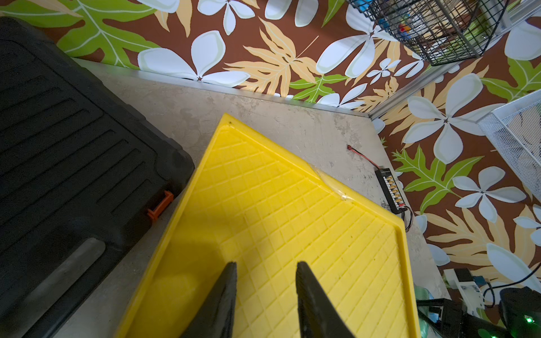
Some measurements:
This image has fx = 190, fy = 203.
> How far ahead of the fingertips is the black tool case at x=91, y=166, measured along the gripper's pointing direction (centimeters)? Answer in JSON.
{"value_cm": 11.6}
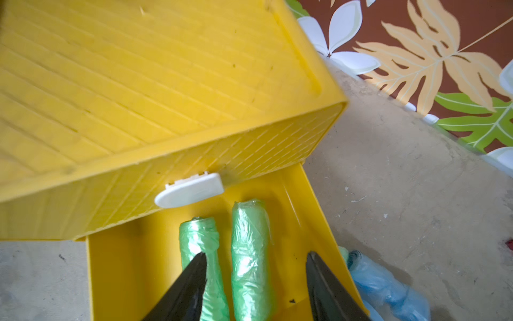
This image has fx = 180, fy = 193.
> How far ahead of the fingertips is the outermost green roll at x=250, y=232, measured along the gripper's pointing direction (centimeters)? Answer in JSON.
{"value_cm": 6.1}
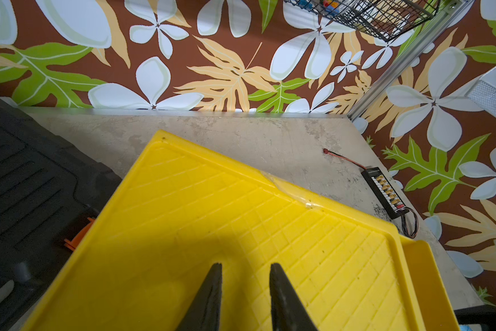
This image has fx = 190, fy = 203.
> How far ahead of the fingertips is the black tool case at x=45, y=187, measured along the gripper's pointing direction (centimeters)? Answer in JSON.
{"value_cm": 11.8}
